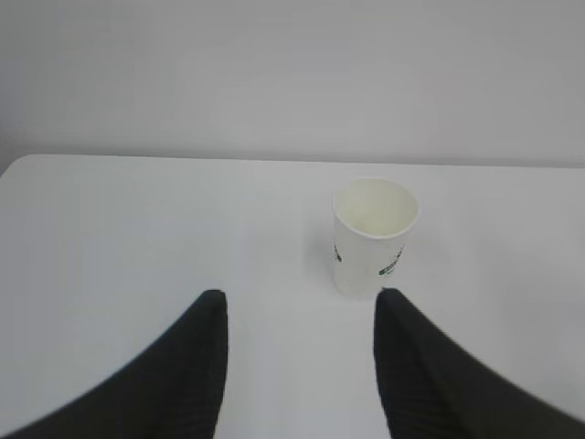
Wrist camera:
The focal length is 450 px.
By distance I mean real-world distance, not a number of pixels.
Straight-line distance, the point at x=49, y=124 to the point at x=59, y=79?
8.4 cm
At what distance from the camera does the point at x=49, y=124 appear?
66.2 cm
I'd like the distance from the camera to the point at x=59, y=79.
61.1 cm
Please give distance of the point at x=246, y=315 from the point at x=383, y=208.
18.1 cm
